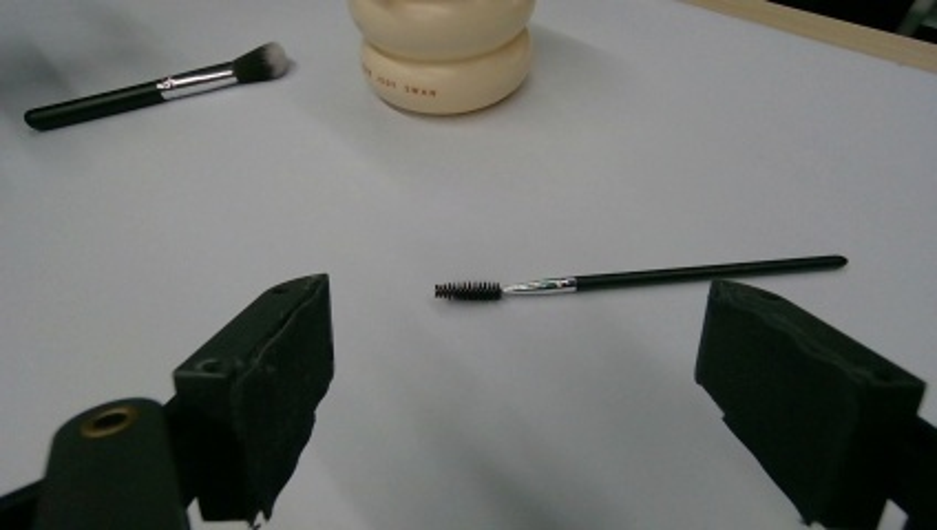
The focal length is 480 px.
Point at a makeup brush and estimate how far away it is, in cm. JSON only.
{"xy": [261, 65], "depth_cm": 31.0}
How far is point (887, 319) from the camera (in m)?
0.180
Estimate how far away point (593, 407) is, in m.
0.165
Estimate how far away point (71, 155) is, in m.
0.276
